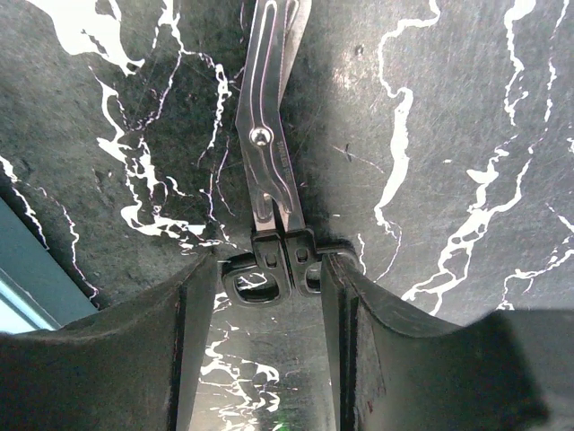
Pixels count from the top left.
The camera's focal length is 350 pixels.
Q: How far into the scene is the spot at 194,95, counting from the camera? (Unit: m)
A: about 0.106 metres
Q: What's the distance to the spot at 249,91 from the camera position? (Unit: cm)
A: about 10.6 centimetres
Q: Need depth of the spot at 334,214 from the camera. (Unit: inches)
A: about 5.7 inches
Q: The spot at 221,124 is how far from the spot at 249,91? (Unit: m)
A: about 0.015 metres
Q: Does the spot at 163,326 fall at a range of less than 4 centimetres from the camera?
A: no
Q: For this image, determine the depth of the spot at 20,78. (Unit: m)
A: about 0.097 metres
